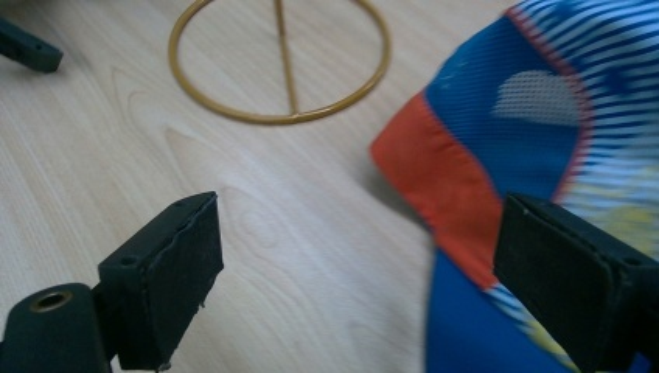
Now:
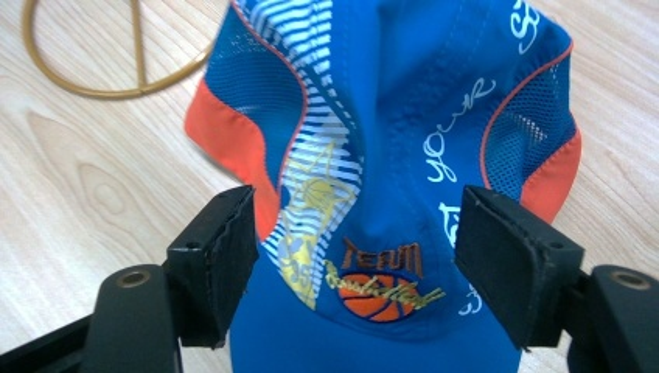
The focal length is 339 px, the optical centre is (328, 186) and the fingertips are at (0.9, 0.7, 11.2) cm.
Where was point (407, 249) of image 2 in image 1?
out of view
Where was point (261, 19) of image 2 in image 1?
[586, 26]
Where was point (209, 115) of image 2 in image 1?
[416, 140]
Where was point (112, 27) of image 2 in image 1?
[259, 58]
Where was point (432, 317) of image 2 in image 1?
out of view
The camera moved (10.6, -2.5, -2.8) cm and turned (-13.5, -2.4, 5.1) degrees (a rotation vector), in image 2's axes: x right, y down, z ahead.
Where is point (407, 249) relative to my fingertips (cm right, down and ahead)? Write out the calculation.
Match in image 1: out of view, so can't triangulate
Depth ≈ 12.4 cm
Right of the camera = (x - centre x) * depth / focal length = (407 - 328) * 12.4 / 339 = 2.9 cm
Down from the camera = (y - centre y) * depth / focal length = (249 - 186) * 12.4 / 339 = 2.3 cm
Offset = (right, down, depth) - fingertips = (2.9, 2.3, 12.4) - (0.9, 0.7, 11.2) = (2.0, 1.6, 1.2) cm
Between the fingers? no
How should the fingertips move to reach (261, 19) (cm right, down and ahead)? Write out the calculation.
Match in image 1: (586, 26)
Lens distortion: small
With the camera's turn undone = (586, 26) rotated by (13.5, 2.4, -5.1) degrees = (635, -125)
Shift in x = 635 - 261 = 374 px
Pixels from centre = 635 - 328 = 307 px
Depth = (focal length * move right - pixels from centre * move ahead) / shift = (339 * 10.6 - 307 * (-2.8)) / 374 = (3593.4 - (-859.6)) / 374 = 4453 / 374 = 11.9 cm
Right of the camera = (x - centre x) * depth / focal length = (261 - 328) * 11.9 / 339 = -2.4 cm
Down from the camera = (y - centre y) * depth / focal length = (19 - 186) * 11.9 / 339 = -5.9 cm
Offset = (right, down, depth) - fingertips = (-2.4, -5.9, 11.9) - (0.9, 0.7, 11.2) = (-3.3, -6.6, 0.7) cm
Between the fingers? no
